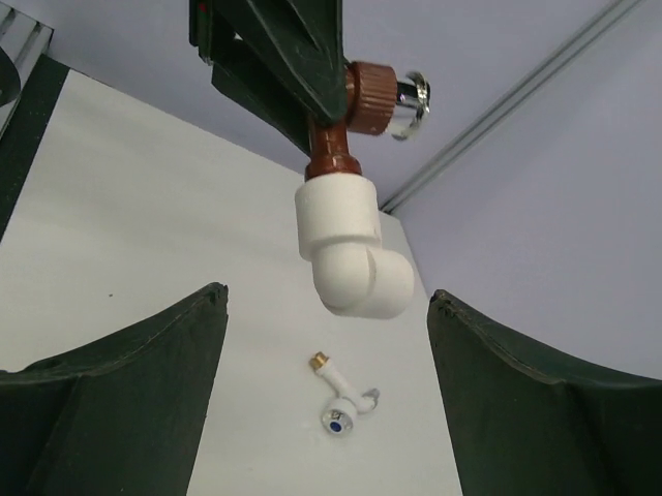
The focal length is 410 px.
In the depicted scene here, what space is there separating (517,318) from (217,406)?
20.09 inches

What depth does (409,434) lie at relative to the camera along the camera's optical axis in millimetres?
576

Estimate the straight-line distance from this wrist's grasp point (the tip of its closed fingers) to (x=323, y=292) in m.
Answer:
0.018

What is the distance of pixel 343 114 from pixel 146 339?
135mm

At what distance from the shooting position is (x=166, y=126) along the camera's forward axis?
0.623 metres

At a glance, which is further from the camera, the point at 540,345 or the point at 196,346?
the point at 196,346

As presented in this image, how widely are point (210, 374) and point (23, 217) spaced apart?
39.3 cm

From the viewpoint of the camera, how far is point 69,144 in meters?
0.491

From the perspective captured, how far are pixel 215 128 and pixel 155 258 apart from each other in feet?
1.208

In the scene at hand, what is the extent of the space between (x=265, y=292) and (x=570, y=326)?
46.5 centimetres

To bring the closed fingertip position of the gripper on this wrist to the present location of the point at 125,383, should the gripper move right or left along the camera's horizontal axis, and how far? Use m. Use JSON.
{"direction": "left", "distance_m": 0.038}

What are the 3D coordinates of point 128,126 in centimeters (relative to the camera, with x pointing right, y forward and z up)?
(-28.9, 57.1, 17.2)

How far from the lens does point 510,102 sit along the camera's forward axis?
0.796 m

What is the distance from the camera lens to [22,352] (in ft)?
1.117

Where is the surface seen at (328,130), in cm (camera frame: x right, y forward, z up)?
(-0.2, 18.9, 5.4)

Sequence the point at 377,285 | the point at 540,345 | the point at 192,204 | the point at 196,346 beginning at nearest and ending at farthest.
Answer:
the point at 540,345
the point at 196,346
the point at 377,285
the point at 192,204

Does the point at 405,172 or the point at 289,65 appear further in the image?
the point at 405,172

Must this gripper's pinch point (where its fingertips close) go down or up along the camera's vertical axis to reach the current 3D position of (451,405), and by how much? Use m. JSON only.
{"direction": "down", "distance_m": 0.029}

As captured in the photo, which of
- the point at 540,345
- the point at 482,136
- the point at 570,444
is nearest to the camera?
the point at 570,444

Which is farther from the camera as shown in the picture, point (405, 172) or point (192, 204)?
point (405, 172)

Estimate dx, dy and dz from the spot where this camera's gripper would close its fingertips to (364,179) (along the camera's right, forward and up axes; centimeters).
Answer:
(1.7, 2.5, 4.7)

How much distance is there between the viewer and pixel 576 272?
2.068ft

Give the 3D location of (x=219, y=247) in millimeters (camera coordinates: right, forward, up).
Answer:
(-153, 550, 0)

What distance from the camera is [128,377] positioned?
80 millimetres

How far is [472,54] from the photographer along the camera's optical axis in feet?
2.373

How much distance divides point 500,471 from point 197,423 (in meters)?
0.084

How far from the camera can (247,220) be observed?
61.8 cm
